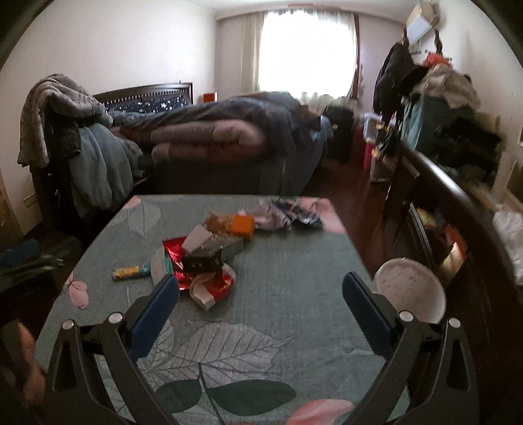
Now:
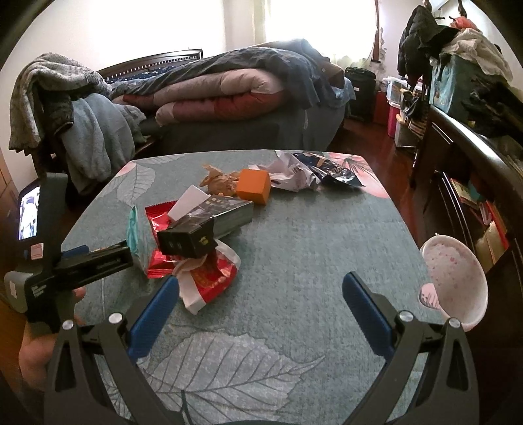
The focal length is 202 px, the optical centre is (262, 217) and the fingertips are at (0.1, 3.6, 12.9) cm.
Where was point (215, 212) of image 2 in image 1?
[220, 245]
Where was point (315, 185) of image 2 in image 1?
[286, 226]
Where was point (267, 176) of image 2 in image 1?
[252, 220]
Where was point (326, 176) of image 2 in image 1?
[295, 218]
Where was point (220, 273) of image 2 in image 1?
[224, 283]
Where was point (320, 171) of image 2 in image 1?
[292, 213]
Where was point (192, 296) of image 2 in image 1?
[206, 297]
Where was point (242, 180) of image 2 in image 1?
[234, 223]
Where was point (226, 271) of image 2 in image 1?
[228, 282]
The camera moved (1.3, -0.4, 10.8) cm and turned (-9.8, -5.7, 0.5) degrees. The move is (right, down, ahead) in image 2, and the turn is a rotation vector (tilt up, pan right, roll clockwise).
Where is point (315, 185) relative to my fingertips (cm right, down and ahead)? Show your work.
Same point in image 1: (286, 226)
Lens distortion: small
Without the rotation = (286, 226) rotated by (9.8, 5.7, -0.5) degrees = (307, 191)
Shift in x = 307 - 315 = -8 px, too small to triangulate
Estimated depth: about 28.6 cm
Right of the camera: about 7.8 cm
Down from the camera: about -4.7 cm
Offset = (right, down, depth) - fingertips = (7.8, -4.7, 28.6) - (0.1, 3.6, 12.9) = (7.7, -8.3, 15.7) cm
Between the fingers? no
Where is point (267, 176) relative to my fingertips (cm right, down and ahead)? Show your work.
Same point in image 1: (252, 220)
Lens distortion: small
Without the rotation = (252, 220) rotated by (9.8, 5.7, -0.5) degrees = (272, 185)
Shift in y = 185 - 176 = 9 px, too small to triangulate
Estimated depth: about 25.8 cm
Right of the camera: about 0.7 cm
Down from the camera: about -5.4 cm
Offset = (right, down, depth) - fingertips = (0.7, -5.4, 25.8) - (0.1, 3.6, 12.9) = (0.6, -9.0, 12.9) cm
Between the fingers? no
